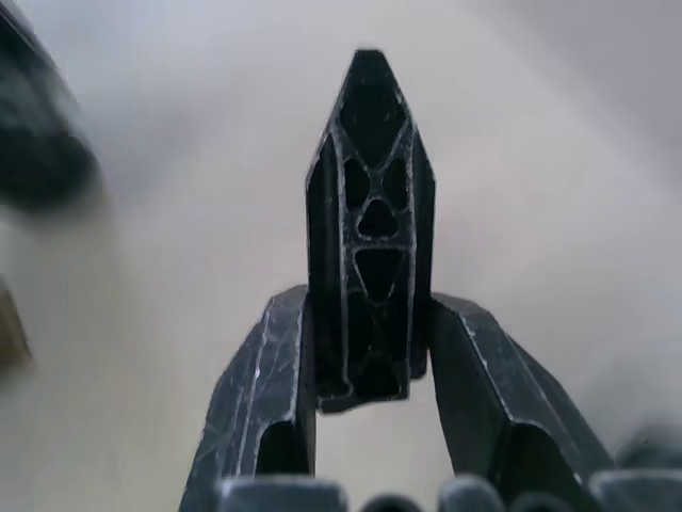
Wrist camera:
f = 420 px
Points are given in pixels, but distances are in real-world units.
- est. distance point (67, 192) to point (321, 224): 7 inches
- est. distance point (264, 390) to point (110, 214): 7 inches
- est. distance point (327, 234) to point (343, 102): 1 inch
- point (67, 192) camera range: 8 inches
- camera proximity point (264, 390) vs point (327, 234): point (264, 390)
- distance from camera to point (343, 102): 3 inches
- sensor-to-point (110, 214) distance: 8 inches
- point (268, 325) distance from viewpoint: 3 inches
